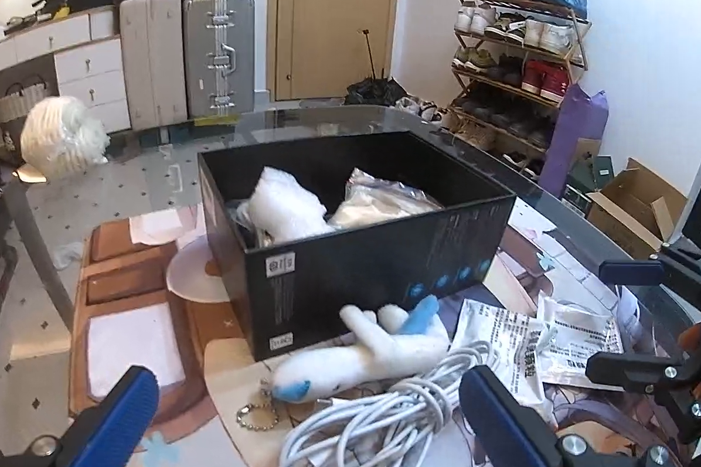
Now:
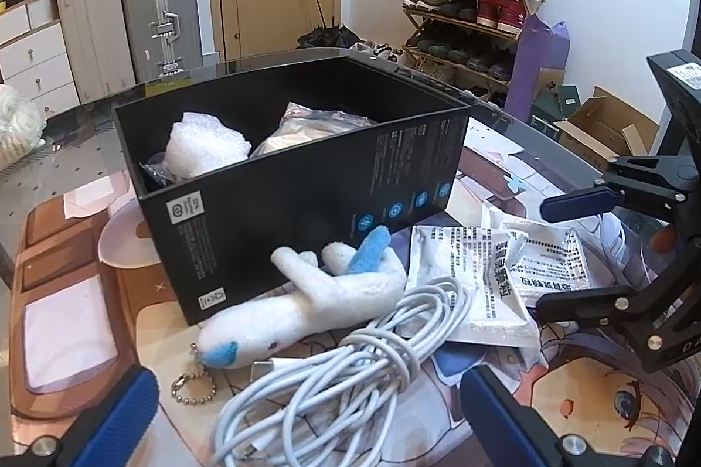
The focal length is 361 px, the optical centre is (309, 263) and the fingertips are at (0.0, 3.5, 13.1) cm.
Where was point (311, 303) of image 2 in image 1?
[373, 356]
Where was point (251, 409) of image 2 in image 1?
[309, 436]
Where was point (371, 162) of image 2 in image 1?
[430, 240]
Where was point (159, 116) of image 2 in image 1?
[237, 165]
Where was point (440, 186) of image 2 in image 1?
[482, 261]
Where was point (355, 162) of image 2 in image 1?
[418, 240]
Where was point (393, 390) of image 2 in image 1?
[429, 429]
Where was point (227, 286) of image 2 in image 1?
[295, 331]
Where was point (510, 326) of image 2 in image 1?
[528, 403]
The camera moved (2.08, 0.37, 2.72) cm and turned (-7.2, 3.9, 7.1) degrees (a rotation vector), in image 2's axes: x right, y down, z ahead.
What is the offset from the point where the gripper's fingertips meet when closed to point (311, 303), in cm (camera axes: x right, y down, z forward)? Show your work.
In image 1: (373, 356)
Lens distortion: small
Corrected for the turn = (373, 356) rotated by (7.2, -3.9, -7.1) degrees = (355, 302)
Parallax in x = 355 - 311 = 44 px
Pixels from centre = 355 - 309 = 46 px
Depth = (focal length * move right - pixels from centre * move ahead) / parallax = (361 * 2.08 - 46 * 2.72) / 44 = (750.88 - 125.12) / 44 = 625.76 / 44 = 14.2 cm
Right of the camera = (x - centre x) * depth / focal length = (311 - 309) * 14.2 / 361 = 0.1 cm
Down from the camera = (y - centre y) * depth / focal length = (303 - 263) * 14.2 / 361 = 1.6 cm
From the fingertips = (right, down, depth) - fingertips = (0.1, 1.6, 14.2) - (0.0, 3.5, 13.1) = (0.1, -1.9, 1.1) cm
Between the fingers? no
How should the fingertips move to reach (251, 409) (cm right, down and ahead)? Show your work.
In image 1: (309, 436)
Lens distortion: too large to triangulate
Depth ≈ 12.7 cm
Right of the camera ≈ -2.2 cm
Down from the camera ≈ 5.5 cm
From the fingertips = (right, down, depth) - fingertips = (-2.2, 5.5, 12.7) - (0.0, 3.5, 13.1) = (-2.2, 2.0, -0.4) cm
Between the fingers? no
